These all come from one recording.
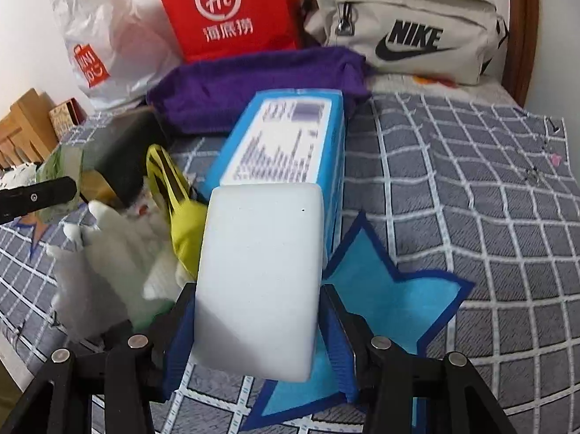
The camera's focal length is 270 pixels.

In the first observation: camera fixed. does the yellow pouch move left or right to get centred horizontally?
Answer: right
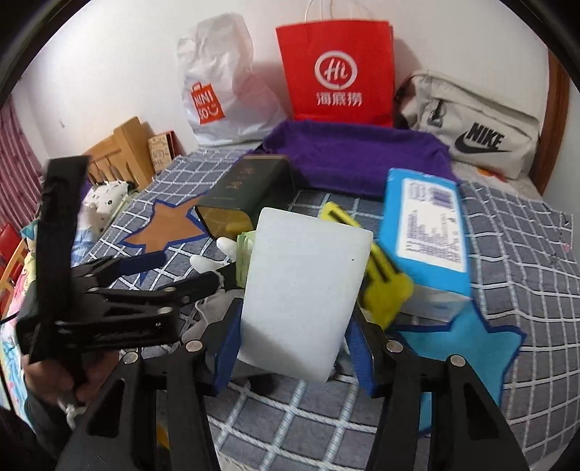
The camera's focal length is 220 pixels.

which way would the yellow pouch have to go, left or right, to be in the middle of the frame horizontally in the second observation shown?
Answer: left
